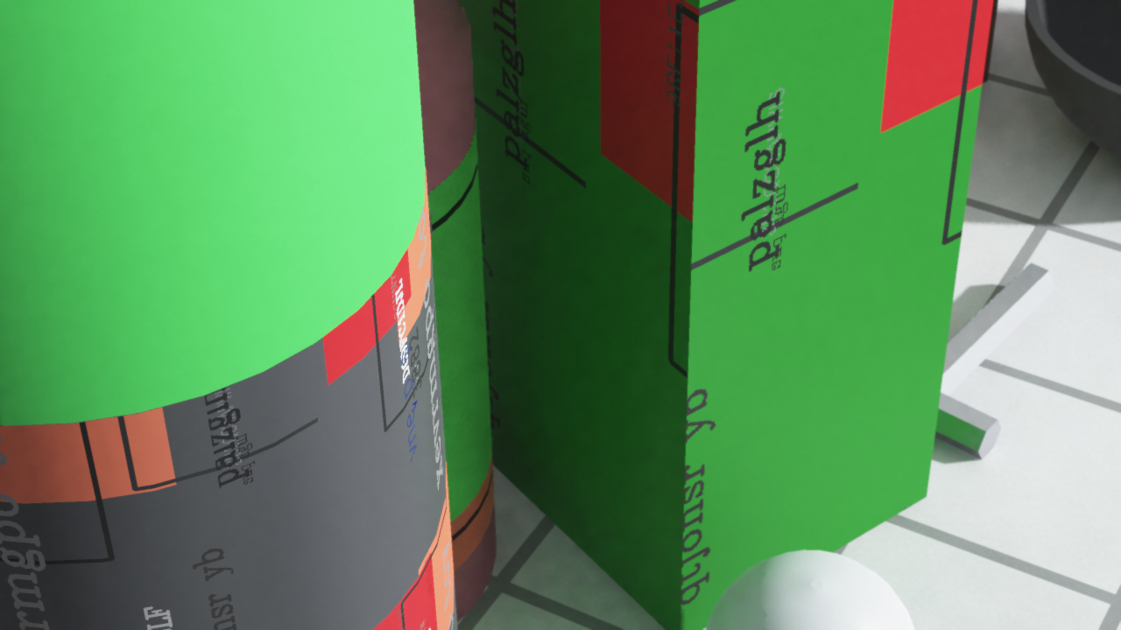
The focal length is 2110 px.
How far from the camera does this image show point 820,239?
37.6 centimetres

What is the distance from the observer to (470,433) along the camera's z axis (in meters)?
0.400

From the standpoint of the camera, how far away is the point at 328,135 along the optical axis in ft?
0.784

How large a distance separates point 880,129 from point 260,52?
170 mm

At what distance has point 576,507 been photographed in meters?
0.432

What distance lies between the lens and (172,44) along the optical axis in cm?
21.7

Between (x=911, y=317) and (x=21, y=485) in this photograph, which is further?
(x=911, y=317)

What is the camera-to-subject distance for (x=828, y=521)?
0.429 meters

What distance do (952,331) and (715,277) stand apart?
0.473 feet

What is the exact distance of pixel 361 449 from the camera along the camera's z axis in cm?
27.0

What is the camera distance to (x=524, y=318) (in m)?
0.417

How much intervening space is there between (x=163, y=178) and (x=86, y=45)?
0.019m

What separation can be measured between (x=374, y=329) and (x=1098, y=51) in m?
0.353

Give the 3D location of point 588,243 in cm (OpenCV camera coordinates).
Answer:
(0.5, -1.3, 38.4)

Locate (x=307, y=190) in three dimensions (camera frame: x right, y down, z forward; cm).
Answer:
(-2.9, -1.4, 24.0)

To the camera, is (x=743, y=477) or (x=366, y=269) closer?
(x=366, y=269)
